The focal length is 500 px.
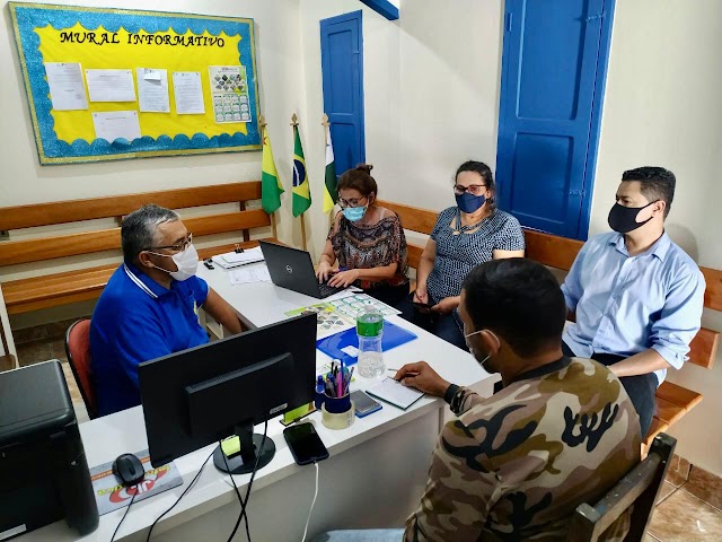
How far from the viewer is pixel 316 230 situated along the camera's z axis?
4707 millimetres

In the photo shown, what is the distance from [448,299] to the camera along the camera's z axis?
2451 millimetres

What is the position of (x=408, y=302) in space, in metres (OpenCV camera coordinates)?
(0.26, 0.17, 2.68)

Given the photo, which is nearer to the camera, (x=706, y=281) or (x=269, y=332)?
(x=269, y=332)

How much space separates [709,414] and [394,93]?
252 cm

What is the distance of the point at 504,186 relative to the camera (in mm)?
2682

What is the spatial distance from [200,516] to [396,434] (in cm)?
57

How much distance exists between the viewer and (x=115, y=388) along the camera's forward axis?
1.58m

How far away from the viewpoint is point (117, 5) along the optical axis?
3.53 metres

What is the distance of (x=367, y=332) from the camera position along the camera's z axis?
5.22 ft

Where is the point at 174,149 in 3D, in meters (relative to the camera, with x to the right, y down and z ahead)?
(-1.47, -0.95, 3.95)

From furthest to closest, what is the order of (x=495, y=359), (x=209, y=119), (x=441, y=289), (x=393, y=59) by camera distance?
(x=209, y=119) → (x=393, y=59) → (x=441, y=289) → (x=495, y=359)

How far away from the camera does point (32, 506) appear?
98 centimetres

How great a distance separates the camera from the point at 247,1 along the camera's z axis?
400 cm

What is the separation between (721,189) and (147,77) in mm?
3632

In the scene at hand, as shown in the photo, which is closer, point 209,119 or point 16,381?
point 16,381

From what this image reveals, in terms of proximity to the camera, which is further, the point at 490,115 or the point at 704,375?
the point at 490,115

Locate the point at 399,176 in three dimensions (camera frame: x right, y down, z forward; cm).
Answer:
(27, -65, 347)

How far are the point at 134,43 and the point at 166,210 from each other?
2.57m

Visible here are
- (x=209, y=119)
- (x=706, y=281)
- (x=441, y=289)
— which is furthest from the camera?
(x=209, y=119)

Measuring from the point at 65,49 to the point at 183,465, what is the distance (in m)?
3.35

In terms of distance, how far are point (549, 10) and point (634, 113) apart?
63cm

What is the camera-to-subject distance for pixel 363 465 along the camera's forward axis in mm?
1410
